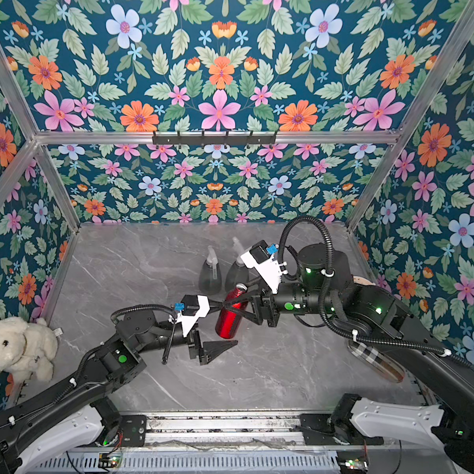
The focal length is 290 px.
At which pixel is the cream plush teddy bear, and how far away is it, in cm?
(9, 345), 73.5 cm
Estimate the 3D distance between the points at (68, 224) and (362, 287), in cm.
113.4
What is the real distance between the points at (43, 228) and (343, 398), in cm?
106.9
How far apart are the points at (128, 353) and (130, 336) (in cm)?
8.3
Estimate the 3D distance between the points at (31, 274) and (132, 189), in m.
0.467
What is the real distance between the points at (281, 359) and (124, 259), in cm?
65.9
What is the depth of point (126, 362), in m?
0.555
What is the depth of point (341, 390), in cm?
82.2
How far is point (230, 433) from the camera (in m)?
0.757
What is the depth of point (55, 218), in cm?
114.0
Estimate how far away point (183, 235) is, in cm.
121.0
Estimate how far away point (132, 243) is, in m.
1.179
